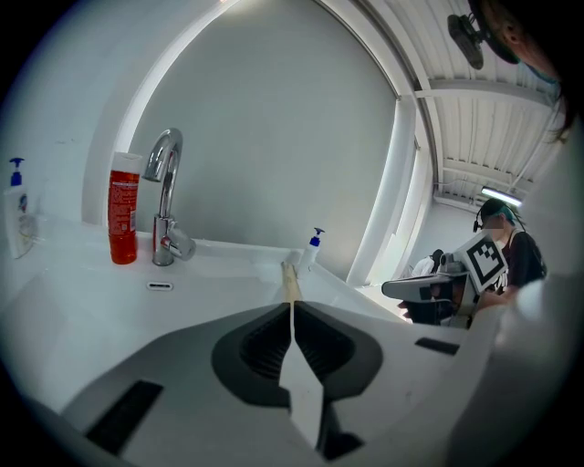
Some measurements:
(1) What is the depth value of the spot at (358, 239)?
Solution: 45.1in.
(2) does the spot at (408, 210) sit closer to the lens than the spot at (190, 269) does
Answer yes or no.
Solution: No.
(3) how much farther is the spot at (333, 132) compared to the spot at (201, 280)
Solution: 14.7in.
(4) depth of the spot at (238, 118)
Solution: 15.3in.
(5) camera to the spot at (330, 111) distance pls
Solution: 23.0in.
